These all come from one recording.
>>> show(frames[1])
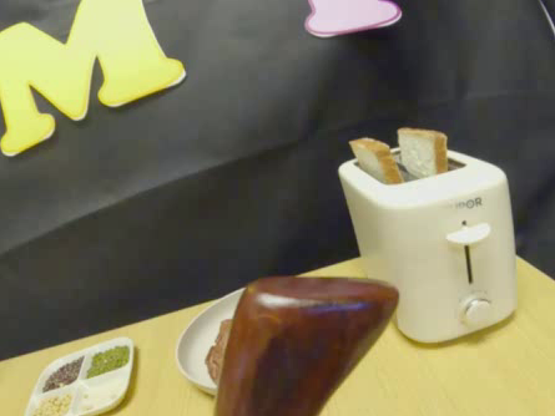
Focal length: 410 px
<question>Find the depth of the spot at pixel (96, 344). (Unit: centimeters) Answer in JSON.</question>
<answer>{"answer_cm": 49.6}</answer>
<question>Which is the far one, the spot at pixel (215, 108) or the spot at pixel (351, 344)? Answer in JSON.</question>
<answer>{"answer": "spot at pixel (215, 108)"}</answer>
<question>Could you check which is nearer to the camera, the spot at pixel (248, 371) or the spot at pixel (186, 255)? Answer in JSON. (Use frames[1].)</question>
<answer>{"answer": "spot at pixel (248, 371)"}</answer>
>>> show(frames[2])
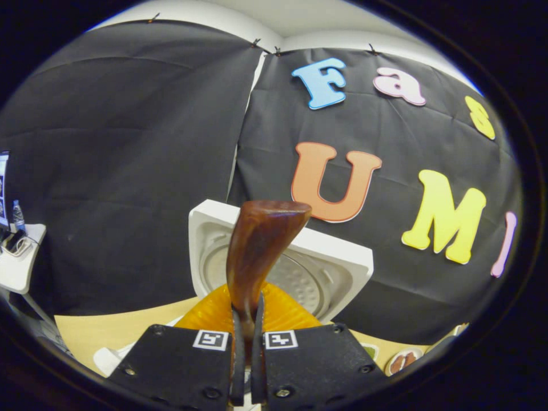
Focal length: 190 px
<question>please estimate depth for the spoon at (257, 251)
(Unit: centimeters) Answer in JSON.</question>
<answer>{"answer_cm": 7.9}</answer>
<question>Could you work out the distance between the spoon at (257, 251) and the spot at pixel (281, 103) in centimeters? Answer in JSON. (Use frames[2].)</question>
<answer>{"answer_cm": 73.2}</answer>
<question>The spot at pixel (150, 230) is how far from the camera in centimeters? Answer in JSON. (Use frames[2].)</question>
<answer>{"answer_cm": 78.5}</answer>
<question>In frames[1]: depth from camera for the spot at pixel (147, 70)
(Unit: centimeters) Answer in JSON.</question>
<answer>{"answer_cm": 61.9}</answer>
